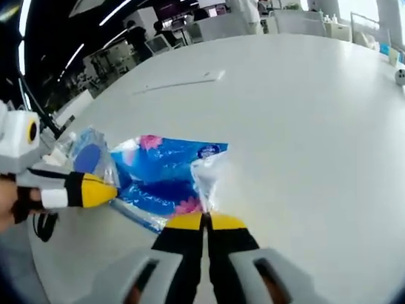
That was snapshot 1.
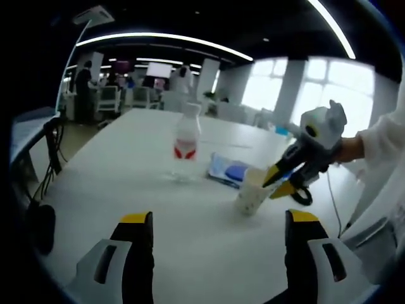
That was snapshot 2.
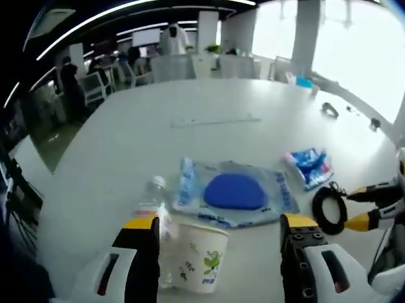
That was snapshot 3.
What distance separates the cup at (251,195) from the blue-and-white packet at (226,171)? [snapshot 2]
5.8 inches
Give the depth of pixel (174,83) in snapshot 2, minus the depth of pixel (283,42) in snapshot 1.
76.3 inches
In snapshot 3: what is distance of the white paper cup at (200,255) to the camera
4.9 inches
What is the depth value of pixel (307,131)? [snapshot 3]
16.3 inches
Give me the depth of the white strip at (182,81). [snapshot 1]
13.7 inches
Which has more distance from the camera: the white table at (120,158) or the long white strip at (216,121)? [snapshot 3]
the long white strip
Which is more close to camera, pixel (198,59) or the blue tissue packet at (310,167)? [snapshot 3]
the blue tissue packet at (310,167)
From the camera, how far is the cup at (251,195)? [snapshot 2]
9.4 inches
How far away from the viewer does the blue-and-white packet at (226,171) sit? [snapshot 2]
15.0 inches
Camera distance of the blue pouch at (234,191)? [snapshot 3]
9.6 inches
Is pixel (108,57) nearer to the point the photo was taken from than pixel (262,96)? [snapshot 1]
nope
